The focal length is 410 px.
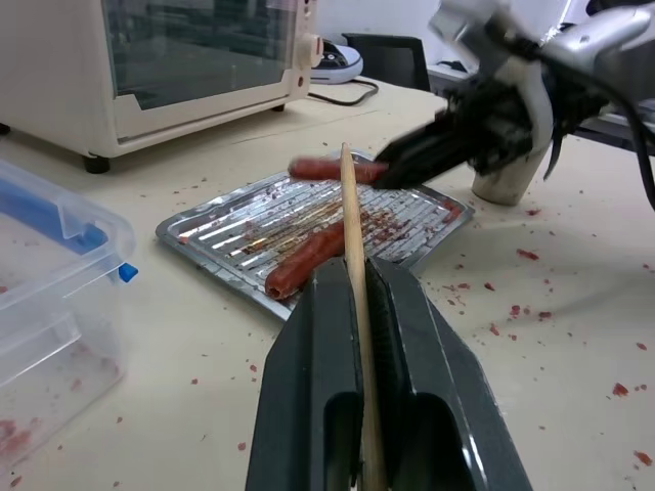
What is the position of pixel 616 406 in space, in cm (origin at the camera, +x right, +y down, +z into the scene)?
(13.4, 7.4, 18.3)

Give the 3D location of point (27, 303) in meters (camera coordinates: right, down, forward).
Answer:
(-0.096, 0.018, 0.126)

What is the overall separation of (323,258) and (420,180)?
0.082 m

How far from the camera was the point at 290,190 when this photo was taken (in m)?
0.324

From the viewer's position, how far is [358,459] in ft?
0.205

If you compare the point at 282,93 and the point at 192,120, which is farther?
the point at 282,93

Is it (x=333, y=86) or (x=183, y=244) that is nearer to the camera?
(x=183, y=244)

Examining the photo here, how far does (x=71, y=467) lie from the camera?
0.432ft

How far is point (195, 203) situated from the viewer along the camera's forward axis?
0.961ft

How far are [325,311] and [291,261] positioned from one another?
0.161 meters

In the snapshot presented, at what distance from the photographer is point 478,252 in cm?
28.9

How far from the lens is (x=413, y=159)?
0.251 m

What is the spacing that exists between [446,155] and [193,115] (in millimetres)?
232

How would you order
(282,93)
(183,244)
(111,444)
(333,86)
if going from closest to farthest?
(111,444) < (183,244) < (282,93) < (333,86)

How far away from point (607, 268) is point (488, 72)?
17.5 cm

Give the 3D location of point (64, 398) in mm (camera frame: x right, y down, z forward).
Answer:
(-99, 57, 149)

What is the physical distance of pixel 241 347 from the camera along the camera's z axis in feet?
0.607

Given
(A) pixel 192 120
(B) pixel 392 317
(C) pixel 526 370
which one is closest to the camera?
(B) pixel 392 317

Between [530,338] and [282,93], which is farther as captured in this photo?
[282,93]

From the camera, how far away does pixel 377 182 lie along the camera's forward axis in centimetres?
26.1

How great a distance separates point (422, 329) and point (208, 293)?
0.165 meters

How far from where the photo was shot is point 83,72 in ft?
0.915

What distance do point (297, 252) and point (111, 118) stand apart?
175 mm
